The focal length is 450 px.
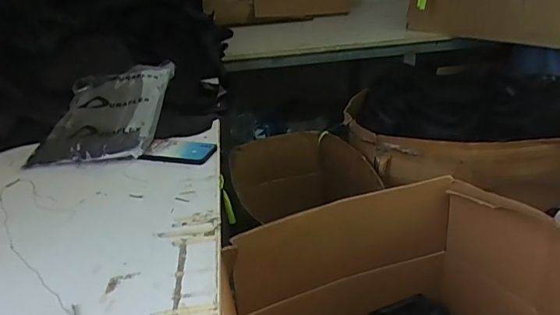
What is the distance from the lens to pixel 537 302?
104.3 centimetres

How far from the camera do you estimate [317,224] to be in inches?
39.97

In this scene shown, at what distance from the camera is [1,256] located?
670 mm

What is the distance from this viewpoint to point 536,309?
3.445 ft

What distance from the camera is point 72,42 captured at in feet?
3.882

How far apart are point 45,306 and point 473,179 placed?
112.9 cm

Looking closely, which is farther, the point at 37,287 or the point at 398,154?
the point at 398,154

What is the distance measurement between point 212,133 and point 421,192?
52.5 cm

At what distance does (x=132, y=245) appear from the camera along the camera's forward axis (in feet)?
2.204

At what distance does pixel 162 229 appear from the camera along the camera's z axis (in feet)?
2.320

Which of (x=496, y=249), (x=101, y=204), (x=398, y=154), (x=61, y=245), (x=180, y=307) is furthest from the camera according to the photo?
(x=398, y=154)

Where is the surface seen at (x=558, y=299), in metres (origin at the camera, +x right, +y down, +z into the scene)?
(0.617, 0.315, 0.985)

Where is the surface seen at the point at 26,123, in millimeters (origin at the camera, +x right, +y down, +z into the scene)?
(-598, -80, 1049)

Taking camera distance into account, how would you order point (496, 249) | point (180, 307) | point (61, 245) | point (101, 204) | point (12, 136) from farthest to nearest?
point (496, 249) → point (12, 136) → point (101, 204) → point (61, 245) → point (180, 307)

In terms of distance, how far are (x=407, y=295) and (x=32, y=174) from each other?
3.181 feet

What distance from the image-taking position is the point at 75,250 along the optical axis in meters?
0.673

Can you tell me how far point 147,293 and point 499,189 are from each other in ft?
3.632

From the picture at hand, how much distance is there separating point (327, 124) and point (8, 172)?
2.016 metres

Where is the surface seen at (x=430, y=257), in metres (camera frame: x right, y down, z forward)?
(0.404, 0.268, 1.192)

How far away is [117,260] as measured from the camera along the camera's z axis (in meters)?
0.648

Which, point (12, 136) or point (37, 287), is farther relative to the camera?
point (12, 136)

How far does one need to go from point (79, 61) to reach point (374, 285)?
3.207ft

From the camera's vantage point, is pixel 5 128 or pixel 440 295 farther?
pixel 440 295
